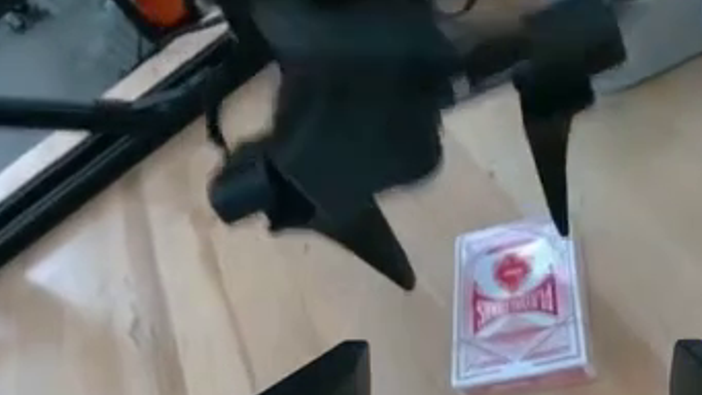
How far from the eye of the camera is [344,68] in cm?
20.3

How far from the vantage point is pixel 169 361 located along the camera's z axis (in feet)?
1.515

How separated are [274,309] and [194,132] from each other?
0.265 metres

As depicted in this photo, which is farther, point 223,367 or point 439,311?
point 223,367

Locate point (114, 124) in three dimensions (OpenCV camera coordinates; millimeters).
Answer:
(-209, -64, 646)

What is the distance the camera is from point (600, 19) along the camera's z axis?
23.2cm

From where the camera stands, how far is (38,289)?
2.034 feet

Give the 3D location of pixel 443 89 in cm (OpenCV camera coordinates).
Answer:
(3.1, -3.5, 21.8)

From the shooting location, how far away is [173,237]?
1.819ft

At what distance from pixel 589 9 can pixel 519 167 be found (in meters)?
0.171

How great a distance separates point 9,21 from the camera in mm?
4372

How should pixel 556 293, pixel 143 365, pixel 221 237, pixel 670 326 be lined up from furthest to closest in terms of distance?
pixel 221 237
pixel 143 365
pixel 556 293
pixel 670 326

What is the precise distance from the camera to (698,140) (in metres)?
0.340

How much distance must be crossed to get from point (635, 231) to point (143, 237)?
405 mm

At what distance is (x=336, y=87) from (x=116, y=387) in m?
0.349

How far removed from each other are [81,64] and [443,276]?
3349 mm

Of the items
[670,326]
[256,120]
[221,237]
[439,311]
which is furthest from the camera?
[256,120]

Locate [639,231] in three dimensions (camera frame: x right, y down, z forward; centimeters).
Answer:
(14.8, 1.7, 32.4)

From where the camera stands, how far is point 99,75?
126.01 inches

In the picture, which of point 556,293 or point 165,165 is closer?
point 556,293

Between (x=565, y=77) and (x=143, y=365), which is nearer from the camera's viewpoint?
(x=565, y=77)

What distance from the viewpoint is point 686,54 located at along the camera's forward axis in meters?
0.374

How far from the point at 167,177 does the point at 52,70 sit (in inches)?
129.72
